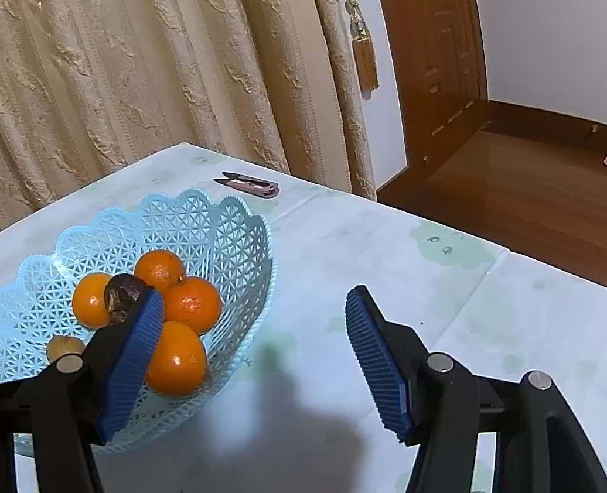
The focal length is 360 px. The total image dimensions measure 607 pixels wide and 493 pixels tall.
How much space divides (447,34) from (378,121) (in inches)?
29.52

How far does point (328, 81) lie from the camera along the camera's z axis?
2.815 feet

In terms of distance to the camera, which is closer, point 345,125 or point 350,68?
point 350,68

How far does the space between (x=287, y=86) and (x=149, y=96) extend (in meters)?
0.34

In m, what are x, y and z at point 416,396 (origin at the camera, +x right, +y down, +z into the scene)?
(0.026, 0.034, 0.075)

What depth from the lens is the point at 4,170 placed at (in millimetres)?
540

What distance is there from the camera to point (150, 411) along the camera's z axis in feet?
0.56

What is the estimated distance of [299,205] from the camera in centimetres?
31.7

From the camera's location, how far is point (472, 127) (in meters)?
1.90

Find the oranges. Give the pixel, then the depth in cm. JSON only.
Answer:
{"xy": [191, 305], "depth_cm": 19.6}

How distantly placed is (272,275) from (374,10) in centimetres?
130.2

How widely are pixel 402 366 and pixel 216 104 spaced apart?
2.593ft

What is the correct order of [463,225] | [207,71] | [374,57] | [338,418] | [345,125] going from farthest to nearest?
1. [463,225]
2. [374,57]
3. [345,125]
4. [207,71]
5. [338,418]

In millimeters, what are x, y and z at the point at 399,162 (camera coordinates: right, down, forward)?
(421, -349, 1483)

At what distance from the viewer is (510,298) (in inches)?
7.32

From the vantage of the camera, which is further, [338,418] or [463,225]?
[463,225]

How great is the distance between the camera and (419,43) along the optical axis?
133.8cm

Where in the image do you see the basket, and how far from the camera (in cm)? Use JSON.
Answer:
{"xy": [197, 223], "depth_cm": 25.5}

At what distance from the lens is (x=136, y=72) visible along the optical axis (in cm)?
65.7
